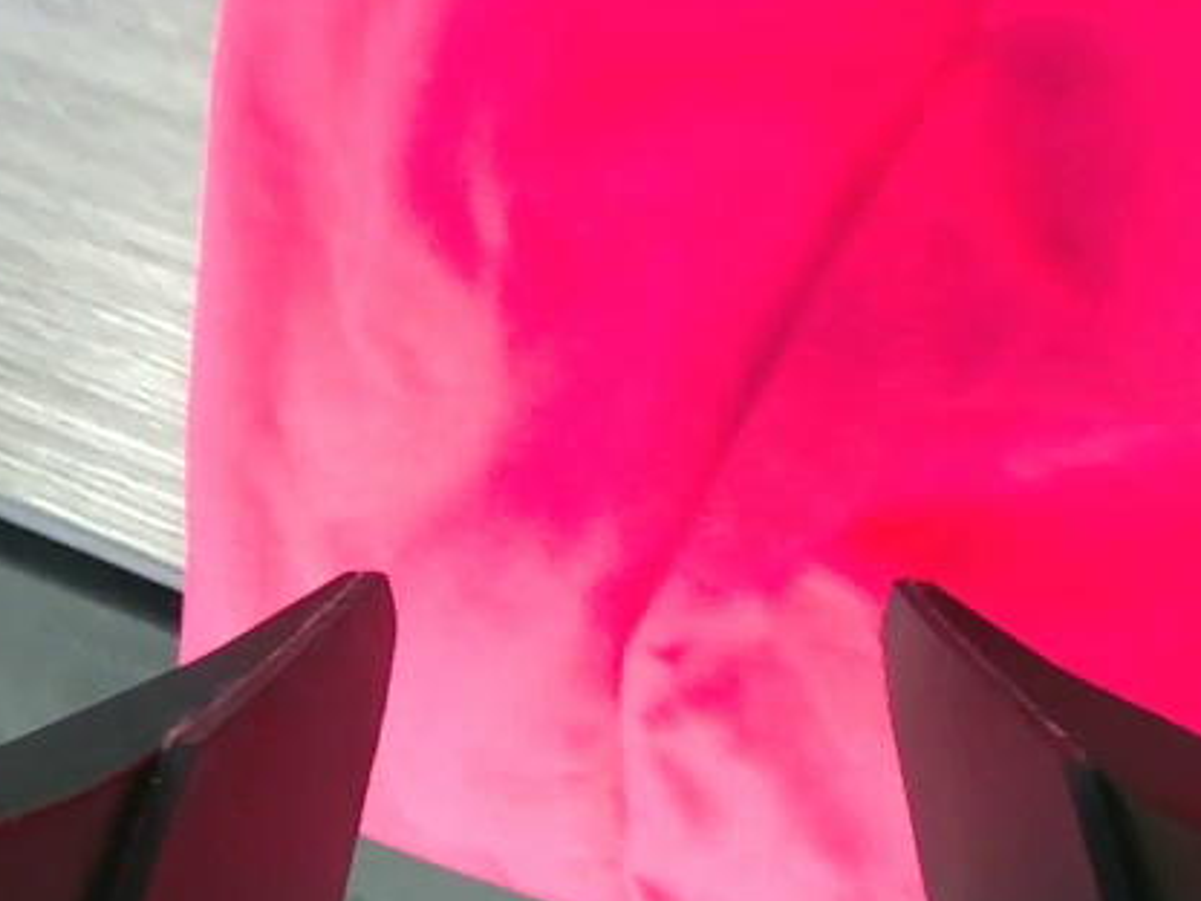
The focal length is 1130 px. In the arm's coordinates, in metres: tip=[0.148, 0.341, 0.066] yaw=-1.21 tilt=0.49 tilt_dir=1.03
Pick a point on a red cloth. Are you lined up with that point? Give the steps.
Red cloth: at (772, 197)
Where the gripper would land: (721, 456)
Gap right in the picture ~ 0.006 m
Gap up in the picture ~ 0.045 m
Picture right, in the arm's axes = (cos(yaw), sin(yaw)) = (cos(-1.21), sin(-1.21)) = (0.353, -0.936)
Picture up, in the arm's axes = (-sin(yaw), cos(yaw)) = (0.936, 0.353)
Move = gap right * picture right + gap up * picture up = 0.006 * (0.353, -0.936) + 0.045 * (0.936, 0.353) = (0.044, 0.010) m
New position = tip + move = (0.148, 0.341) + (0.044, 0.010) = (0.192, 0.351) m
Length of the move = sqrt(0.044**2 + 0.010**2) = 0.045 m
Lined up (within 0.02 m)? 0.045 >= 0.02, so no
